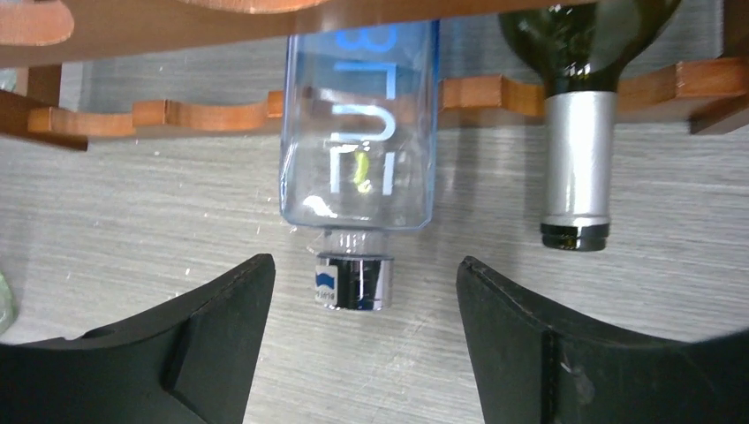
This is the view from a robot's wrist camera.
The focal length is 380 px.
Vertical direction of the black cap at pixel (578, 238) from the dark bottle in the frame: down
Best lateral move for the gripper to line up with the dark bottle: right.
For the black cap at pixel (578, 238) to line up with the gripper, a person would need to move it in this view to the left.
